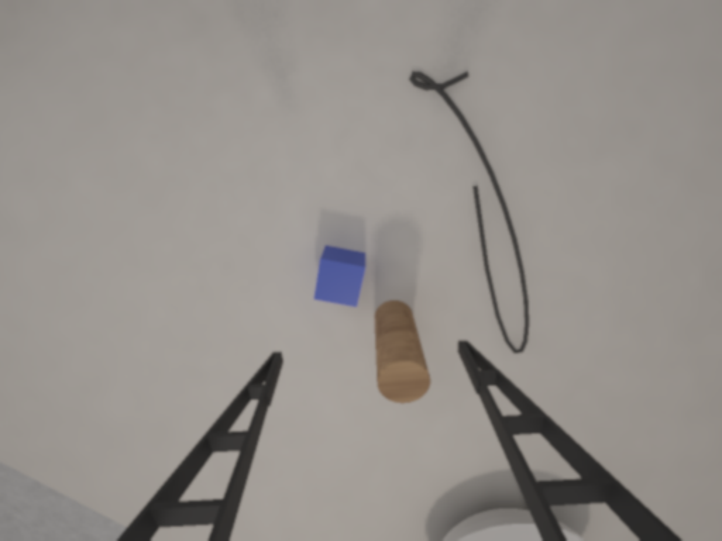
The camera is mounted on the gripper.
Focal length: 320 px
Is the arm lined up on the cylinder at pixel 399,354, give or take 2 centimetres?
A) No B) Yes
A) No

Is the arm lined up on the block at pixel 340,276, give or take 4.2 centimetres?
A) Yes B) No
A) Yes

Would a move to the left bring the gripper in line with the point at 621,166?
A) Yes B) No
B) No

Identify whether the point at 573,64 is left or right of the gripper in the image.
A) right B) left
A) right

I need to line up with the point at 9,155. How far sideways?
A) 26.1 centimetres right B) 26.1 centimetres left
B) 26.1 centimetres left

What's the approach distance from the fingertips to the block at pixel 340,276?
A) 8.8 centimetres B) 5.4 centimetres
A) 8.8 centimetres

